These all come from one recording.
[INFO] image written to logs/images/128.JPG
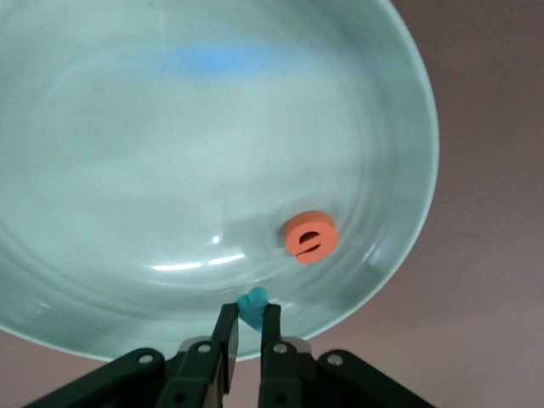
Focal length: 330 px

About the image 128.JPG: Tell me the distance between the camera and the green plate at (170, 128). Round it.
5 in or so.
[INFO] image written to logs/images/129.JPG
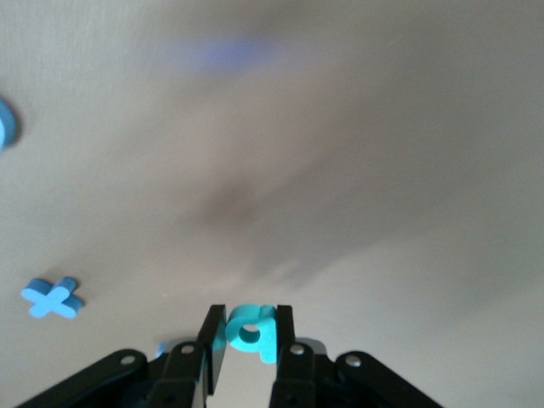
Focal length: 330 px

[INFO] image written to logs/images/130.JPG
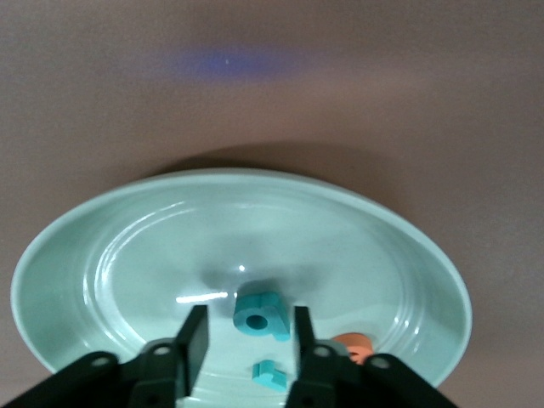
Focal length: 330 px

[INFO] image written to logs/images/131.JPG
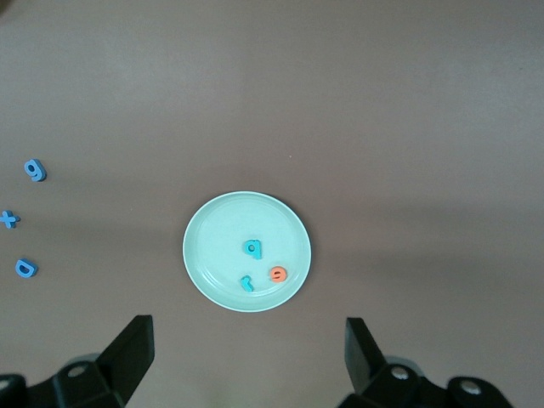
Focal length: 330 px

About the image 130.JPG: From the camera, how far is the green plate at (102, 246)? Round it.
Somewhere near 5 in.
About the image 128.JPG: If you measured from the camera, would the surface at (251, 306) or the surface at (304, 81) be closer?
The surface at (304, 81), I think.
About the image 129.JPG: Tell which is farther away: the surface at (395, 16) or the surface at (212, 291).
My answer is the surface at (212, 291).
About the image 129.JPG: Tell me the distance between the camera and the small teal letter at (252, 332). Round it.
I'd estimate 6 in.
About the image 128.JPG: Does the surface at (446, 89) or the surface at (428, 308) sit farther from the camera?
The surface at (428, 308) is further.
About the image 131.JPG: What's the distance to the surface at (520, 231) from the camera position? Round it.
About 19 in from the camera.
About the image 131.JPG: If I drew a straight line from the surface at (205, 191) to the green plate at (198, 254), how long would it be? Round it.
4 in or so.
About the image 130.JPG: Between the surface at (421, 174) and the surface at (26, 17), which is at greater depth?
I think the surface at (421, 174).
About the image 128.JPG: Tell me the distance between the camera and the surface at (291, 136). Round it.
Roughly 5 in.
